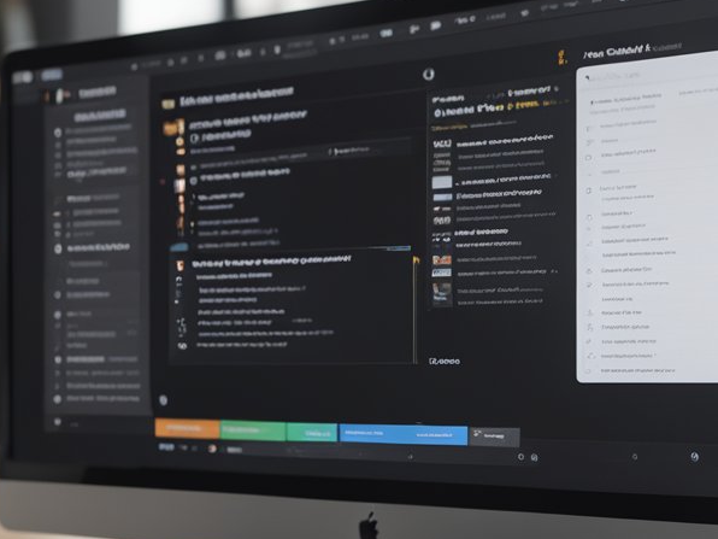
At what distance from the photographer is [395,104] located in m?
0.93

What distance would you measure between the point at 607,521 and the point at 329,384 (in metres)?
0.22

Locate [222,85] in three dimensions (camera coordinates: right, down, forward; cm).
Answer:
(-10, -13, 101)

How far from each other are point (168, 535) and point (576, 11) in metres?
0.46

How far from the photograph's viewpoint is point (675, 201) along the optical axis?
818mm

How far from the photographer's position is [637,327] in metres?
0.83

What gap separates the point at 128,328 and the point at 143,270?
45 millimetres

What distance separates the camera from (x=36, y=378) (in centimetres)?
109

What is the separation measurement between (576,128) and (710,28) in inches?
3.7

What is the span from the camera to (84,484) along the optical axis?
3.45 feet

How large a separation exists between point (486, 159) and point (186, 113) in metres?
0.25

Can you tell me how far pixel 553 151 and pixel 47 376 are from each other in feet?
1.46

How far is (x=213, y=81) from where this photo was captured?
1.01 meters

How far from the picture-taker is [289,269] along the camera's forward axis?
0.97 m

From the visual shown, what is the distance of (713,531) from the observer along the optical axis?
0.79 metres

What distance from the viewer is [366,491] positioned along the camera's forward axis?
919mm

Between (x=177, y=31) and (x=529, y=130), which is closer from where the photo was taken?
(x=529, y=130)

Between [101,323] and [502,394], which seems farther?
[101,323]

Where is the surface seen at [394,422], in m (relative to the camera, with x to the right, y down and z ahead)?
(0.02, 0.10, 0.91)

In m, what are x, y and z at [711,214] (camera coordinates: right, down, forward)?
(0.20, -0.03, 0.81)

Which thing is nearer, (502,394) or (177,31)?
(502,394)
